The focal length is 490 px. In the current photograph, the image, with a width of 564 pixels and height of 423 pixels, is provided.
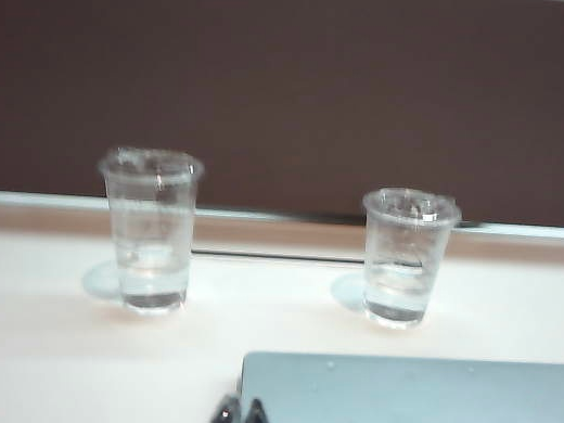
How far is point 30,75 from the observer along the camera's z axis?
0.671 metres

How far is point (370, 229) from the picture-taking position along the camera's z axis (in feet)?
1.591

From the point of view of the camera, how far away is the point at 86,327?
0.466 metres

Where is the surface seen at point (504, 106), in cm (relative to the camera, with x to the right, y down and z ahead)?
(31.2, -14.7, 68.8)

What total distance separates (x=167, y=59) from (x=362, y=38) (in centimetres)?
26.1

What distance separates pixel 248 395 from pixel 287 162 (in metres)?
0.413

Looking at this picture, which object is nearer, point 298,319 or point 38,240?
point 298,319

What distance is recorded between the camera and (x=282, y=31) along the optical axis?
651 millimetres

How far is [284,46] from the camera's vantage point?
25.89 inches

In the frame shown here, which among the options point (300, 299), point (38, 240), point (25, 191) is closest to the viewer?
point (300, 299)

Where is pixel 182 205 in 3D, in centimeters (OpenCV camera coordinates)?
(-9.2, -0.6, 46.1)

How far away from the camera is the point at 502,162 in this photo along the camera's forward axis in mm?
717

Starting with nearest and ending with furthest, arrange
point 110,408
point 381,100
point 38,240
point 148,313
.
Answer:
point 110,408
point 148,313
point 38,240
point 381,100

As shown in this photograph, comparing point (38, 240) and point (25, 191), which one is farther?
point (25, 191)

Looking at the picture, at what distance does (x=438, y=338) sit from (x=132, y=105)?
19.49 inches

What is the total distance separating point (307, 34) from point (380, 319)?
15.01 inches

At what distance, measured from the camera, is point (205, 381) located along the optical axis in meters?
0.402

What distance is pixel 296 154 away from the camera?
0.713 meters

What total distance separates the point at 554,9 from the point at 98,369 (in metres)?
0.683

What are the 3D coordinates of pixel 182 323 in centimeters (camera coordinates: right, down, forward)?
(-9.6, 10.9, 48.0)

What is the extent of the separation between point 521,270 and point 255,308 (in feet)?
1.219

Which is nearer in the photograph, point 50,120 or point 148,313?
point 148,313

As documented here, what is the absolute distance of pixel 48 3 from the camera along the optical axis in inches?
25.18
